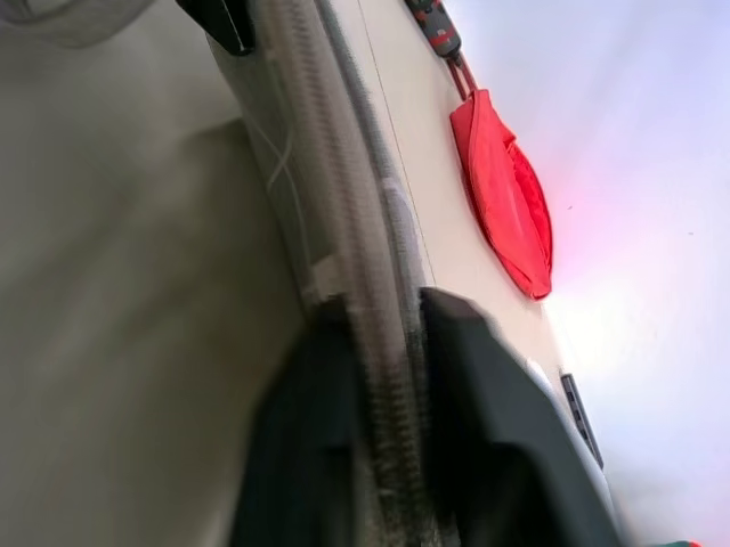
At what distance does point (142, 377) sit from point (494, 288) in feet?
1.223

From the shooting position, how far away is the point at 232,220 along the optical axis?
0.163 m

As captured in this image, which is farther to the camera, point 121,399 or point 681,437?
point 681,437

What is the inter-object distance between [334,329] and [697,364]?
66.0 centimetres

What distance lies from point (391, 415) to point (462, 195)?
40.4 cm

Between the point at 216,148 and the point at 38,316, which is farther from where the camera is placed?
the point at 216,148

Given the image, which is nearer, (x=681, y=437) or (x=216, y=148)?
(x=216, y=148)

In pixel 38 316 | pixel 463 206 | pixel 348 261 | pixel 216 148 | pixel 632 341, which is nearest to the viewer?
pixel 348 261

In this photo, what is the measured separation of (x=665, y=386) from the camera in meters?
0.577

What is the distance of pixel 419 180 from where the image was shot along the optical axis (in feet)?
1.151

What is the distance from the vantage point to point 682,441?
562 millimetres

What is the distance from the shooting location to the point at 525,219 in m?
0.602

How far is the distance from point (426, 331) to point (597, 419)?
656 mm

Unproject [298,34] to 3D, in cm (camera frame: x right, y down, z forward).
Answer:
(-1.0, -4.0, 7.4)

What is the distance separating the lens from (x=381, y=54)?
39.2cm

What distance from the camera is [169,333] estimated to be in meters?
0.125

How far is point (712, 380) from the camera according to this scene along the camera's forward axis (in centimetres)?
55.2

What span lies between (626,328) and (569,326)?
0.234 ft

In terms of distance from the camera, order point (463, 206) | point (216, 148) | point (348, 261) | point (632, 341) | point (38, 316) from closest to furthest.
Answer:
point (348, 261) → point (38, 316) → point (216, 148) → point (463, 206) → point (632, 341)

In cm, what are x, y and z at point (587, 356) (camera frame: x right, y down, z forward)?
(32.0, 11.5, 62.8)

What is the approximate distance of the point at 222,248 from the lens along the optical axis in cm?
15.4

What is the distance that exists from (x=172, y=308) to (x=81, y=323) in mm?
26

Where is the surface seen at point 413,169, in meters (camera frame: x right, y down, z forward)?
(0.042, -0.081, 0.350)
